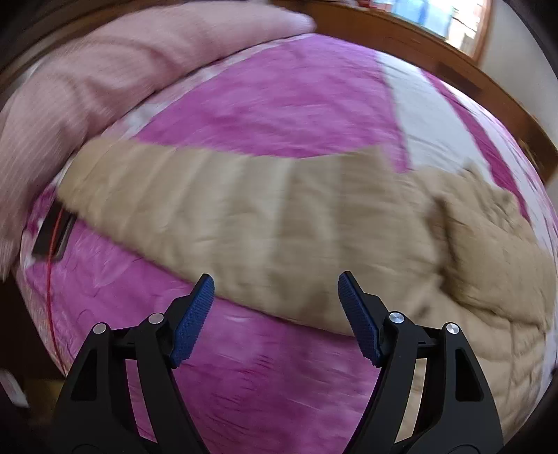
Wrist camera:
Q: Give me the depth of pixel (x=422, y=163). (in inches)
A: 10.8 inches.
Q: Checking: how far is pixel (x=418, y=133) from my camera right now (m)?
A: 0.322 meters.
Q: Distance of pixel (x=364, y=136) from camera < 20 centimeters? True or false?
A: False.
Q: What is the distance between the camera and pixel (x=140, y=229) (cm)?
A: 16.0 centimeters.
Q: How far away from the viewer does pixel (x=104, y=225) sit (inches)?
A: 6.2 inches.
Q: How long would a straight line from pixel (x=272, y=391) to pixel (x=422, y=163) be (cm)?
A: 35.7 centimeters.
